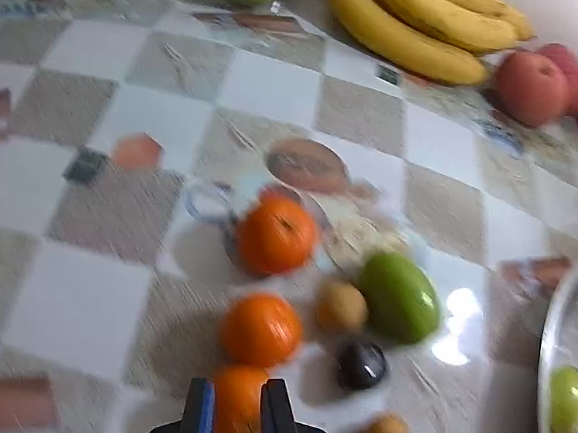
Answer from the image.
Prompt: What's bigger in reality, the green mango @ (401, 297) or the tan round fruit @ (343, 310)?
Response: green mango

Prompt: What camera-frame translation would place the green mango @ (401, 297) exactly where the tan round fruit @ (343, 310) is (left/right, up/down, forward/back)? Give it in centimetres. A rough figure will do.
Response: left 3; down 1; forward 1

